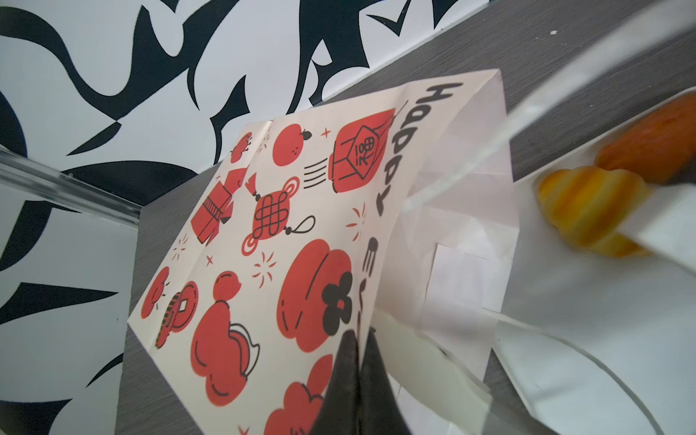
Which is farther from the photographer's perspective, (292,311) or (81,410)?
(81,410)

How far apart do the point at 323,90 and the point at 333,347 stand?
16.29 inches

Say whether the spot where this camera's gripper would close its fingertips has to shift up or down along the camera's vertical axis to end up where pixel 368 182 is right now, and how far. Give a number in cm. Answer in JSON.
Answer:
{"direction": "up", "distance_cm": 6.5}

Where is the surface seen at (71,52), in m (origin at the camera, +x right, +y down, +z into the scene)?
(-0.346, -0.175, 0.293)

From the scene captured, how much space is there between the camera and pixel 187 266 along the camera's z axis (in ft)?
0.670

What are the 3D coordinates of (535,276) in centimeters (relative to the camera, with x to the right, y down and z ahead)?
(16.5, 5.9, 22.4)

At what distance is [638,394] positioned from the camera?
0.581 ft

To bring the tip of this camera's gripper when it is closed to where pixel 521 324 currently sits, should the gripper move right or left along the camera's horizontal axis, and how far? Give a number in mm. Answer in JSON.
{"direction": "right", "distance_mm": 144}

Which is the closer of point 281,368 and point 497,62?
point 281,368

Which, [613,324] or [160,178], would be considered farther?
[160,178]

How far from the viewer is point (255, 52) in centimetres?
35.8

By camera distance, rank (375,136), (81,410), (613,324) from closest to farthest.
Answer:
(375,136), (613,324), (81,410)

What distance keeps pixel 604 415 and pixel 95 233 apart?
704 millimetres

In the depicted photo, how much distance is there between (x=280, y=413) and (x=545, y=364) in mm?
211

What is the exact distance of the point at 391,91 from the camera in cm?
15.6

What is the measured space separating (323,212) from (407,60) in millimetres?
344

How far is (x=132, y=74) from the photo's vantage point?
329mm

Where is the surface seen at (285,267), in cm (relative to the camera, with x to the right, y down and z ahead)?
(-4.3, 3.4, 14.9)

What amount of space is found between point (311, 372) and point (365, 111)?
0.475 ft

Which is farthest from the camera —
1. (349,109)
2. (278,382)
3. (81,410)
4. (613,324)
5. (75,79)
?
(81,410)

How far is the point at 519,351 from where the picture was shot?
8.15 inches

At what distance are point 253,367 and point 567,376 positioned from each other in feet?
0.774

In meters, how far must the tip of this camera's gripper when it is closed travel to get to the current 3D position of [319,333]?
0.033

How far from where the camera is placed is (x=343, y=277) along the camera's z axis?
124 mm

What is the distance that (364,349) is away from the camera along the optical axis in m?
0.077

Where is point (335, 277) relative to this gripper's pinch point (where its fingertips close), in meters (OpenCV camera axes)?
(-0.010, -0.017, 0.033)

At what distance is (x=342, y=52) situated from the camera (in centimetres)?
39.7
